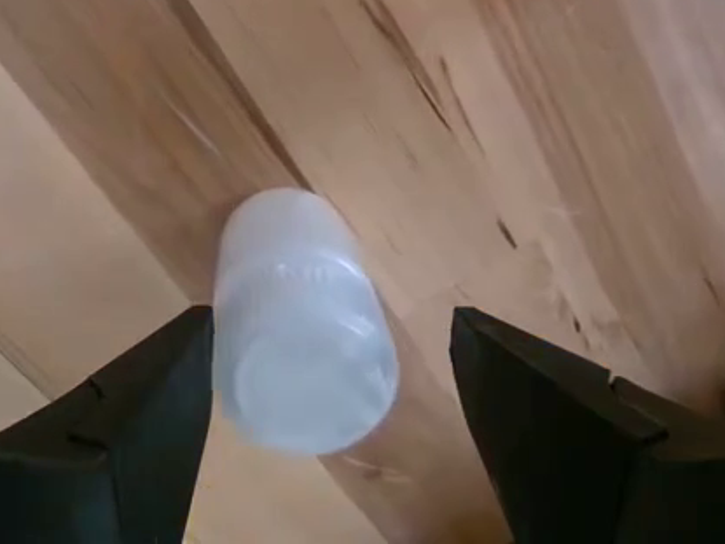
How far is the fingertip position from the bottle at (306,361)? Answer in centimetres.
1.2
